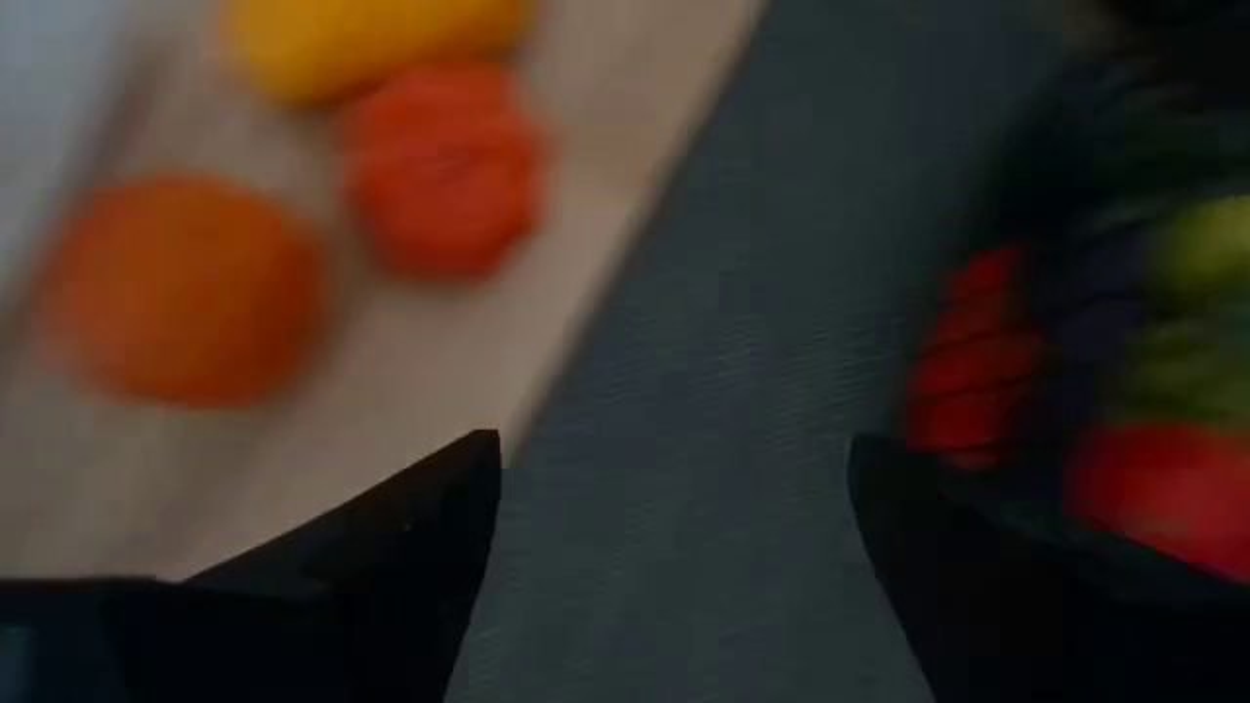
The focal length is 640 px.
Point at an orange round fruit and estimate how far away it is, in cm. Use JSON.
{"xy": [180, 295], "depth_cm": 17.3}
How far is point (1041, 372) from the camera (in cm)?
25.4
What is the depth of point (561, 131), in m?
0.27
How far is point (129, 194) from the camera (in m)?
0.18
